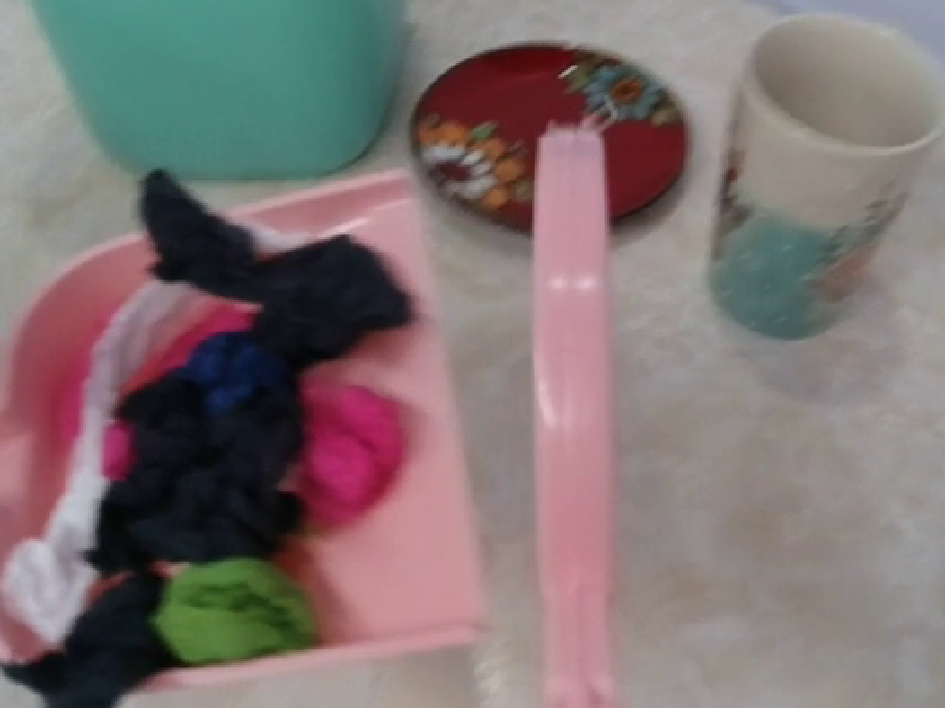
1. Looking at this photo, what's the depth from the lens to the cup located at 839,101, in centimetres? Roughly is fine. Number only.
42
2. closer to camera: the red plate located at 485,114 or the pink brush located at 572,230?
pink brush
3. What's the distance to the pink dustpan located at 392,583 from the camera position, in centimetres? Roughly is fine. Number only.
21
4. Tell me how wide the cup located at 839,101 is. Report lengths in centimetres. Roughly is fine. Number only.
8
